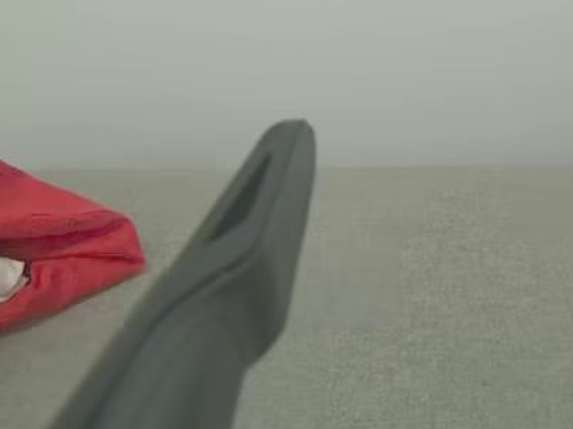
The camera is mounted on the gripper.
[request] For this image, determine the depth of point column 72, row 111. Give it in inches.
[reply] 27.4 in
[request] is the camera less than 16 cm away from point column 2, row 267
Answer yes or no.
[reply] no
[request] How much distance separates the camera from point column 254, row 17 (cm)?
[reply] 62.7 cm
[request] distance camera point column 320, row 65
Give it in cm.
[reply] 64.0 cm
